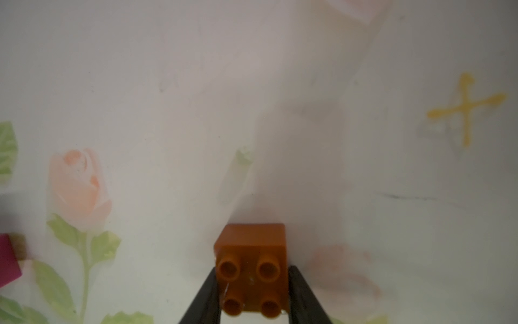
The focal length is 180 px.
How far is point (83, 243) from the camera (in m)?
0.120
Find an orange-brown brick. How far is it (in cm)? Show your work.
Position in the image: (249, 245)
Edge pixels: (216, 271), (287, 269)
Size in the image = √((287 - 216)² + (271 - 269)²) = 71 px
True size ≈ 3.0 cm
Distance from the camera = focal length × true size / size in the image = 180 × 3.0 / 71 = 7.6 cm
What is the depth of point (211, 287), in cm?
7.7
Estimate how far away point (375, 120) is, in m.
0.080
